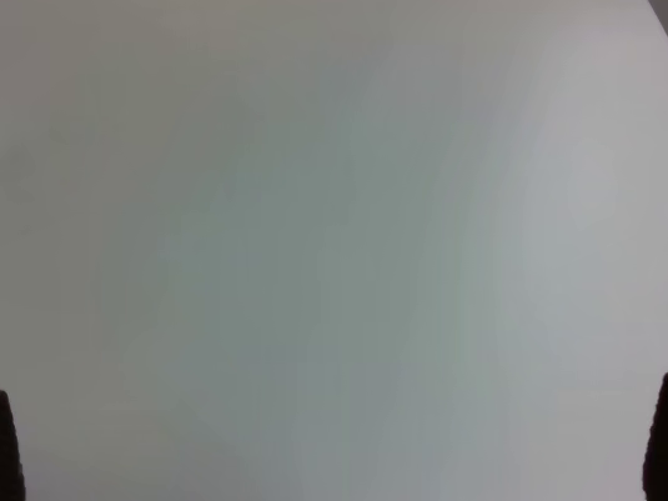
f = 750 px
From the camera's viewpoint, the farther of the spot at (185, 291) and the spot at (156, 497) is the spot at (185, 291).
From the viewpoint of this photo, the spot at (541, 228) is 45.2cm away.
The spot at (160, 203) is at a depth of 46.8cm.
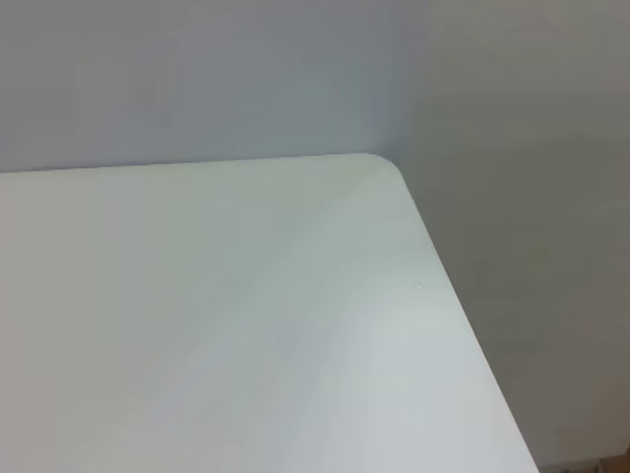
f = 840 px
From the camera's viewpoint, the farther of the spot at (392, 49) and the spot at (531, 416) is the spot at (531, 416).
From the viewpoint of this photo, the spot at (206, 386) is 53.5cm away.
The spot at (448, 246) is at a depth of 85.8cm.
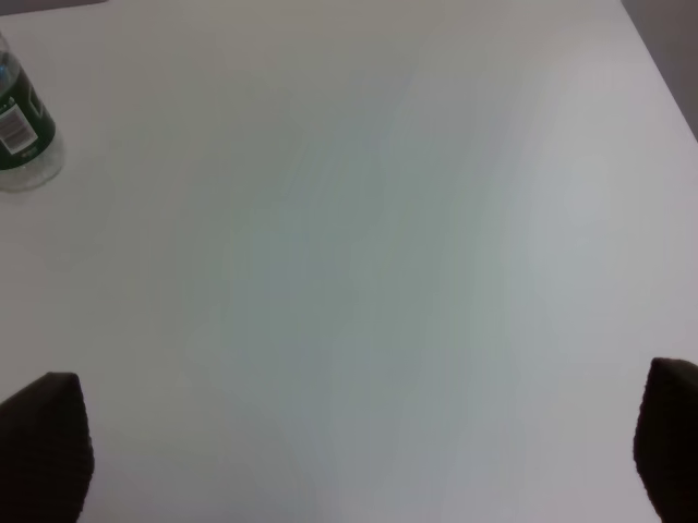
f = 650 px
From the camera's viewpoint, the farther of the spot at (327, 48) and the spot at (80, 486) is the spot at (327, 48).
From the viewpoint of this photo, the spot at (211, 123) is 52.2cm away.
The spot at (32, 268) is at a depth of 44.6cm.
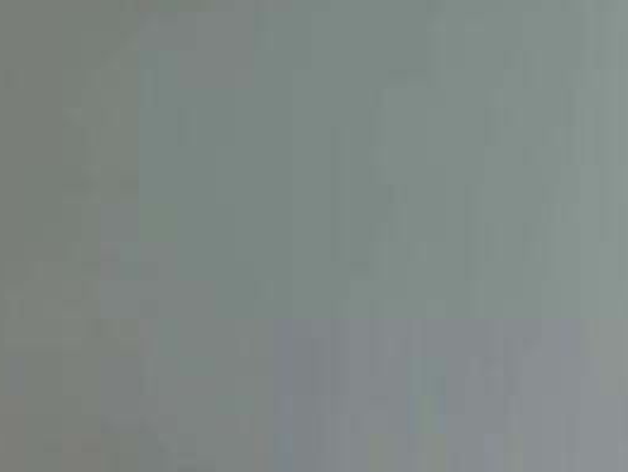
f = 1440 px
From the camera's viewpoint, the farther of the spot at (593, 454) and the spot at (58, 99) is the spot at (58, 99).
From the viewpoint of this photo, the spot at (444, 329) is 40.1cm away.
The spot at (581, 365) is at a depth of 39.3cm.
